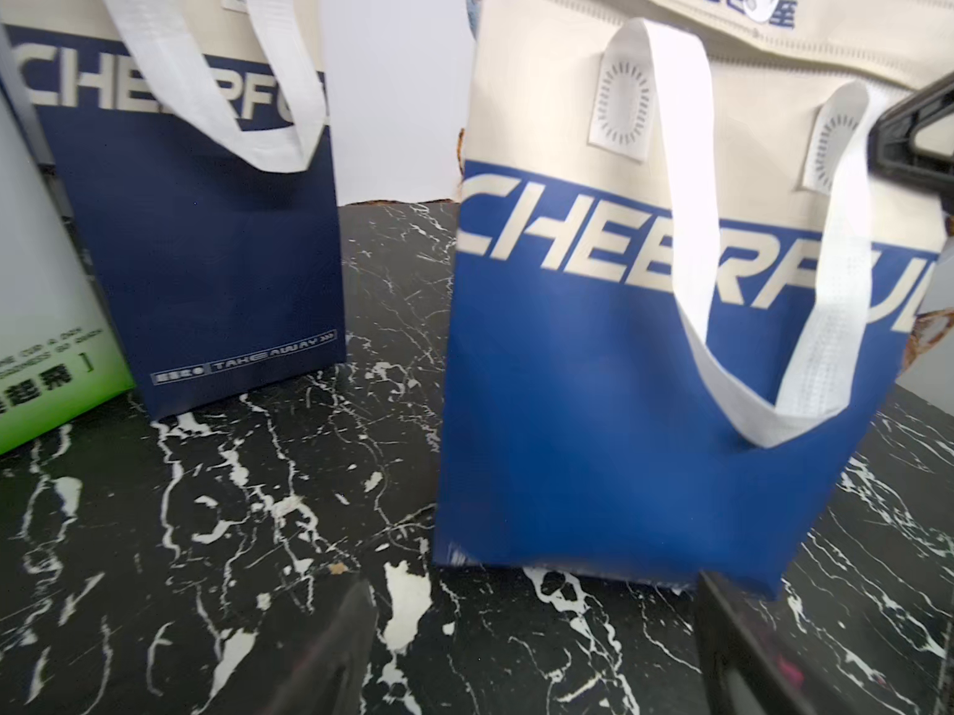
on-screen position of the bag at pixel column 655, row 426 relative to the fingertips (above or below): above
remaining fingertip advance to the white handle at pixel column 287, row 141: 6.7 inches
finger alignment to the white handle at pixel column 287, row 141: left: 4.9 inches, up: 3.4 inches
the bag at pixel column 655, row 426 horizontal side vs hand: right
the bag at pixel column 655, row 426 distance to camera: 6.5 inches
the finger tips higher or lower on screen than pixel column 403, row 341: lower
